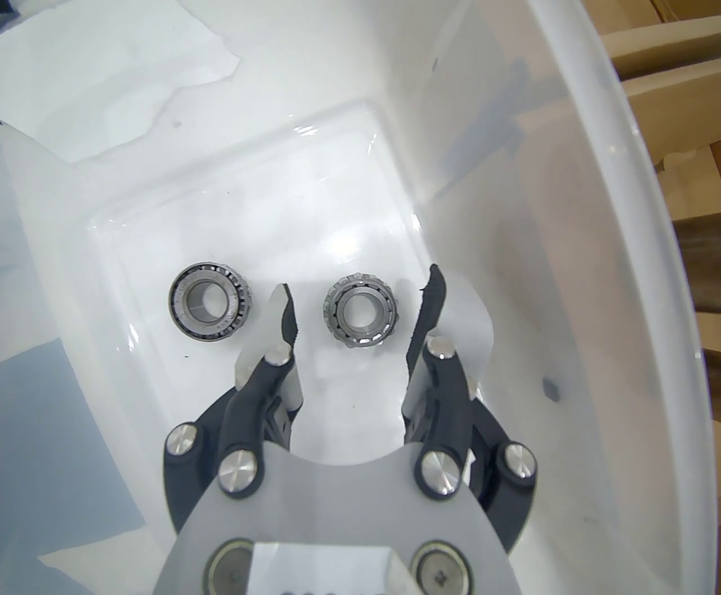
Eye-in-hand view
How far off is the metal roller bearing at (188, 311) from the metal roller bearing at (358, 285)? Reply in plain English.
Approximately 0.083 m.
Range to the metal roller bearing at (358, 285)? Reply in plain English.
It's 0.127 m away.
